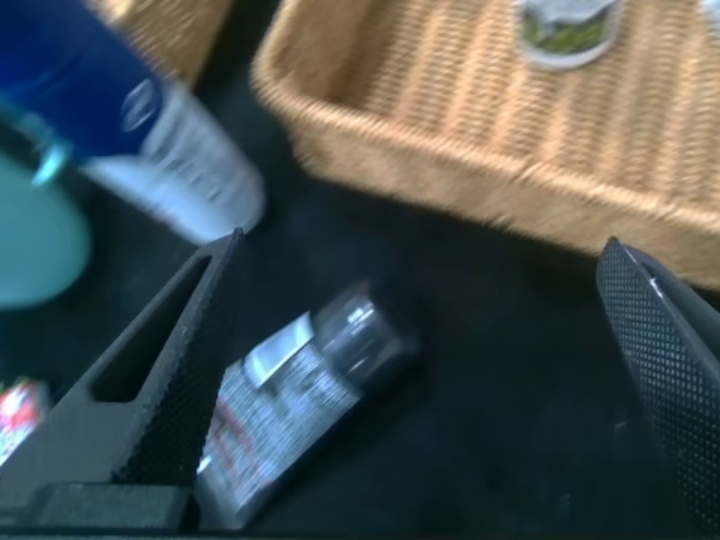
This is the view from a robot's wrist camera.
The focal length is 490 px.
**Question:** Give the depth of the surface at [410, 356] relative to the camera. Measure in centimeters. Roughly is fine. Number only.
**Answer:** 22

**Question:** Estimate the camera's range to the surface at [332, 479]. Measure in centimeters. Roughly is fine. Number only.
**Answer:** 23

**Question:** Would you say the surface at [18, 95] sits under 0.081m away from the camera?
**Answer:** No

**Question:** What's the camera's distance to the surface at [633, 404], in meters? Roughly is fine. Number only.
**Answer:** 0.21

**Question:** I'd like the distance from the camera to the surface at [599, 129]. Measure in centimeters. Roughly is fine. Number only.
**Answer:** 26

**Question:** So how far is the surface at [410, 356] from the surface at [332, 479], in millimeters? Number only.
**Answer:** 73

